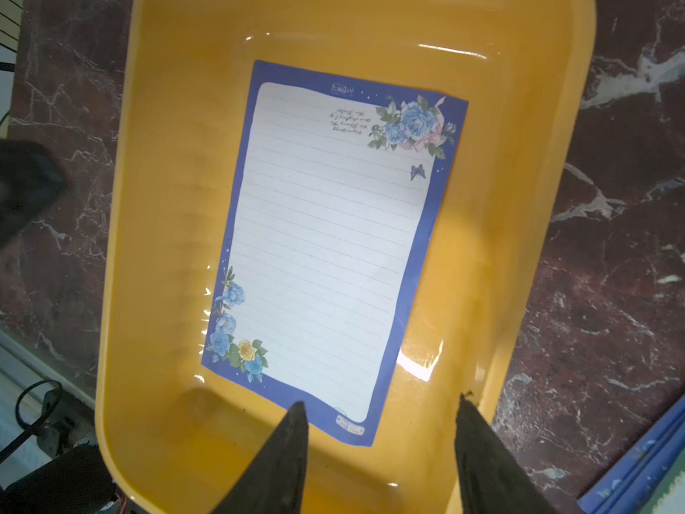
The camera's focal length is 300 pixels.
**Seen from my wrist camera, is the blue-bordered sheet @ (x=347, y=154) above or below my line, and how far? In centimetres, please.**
up by 4.9 centimetres

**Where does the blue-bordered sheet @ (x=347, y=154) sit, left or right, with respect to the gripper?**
left

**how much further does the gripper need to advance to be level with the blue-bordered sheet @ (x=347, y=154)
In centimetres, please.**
15.5 centimetres

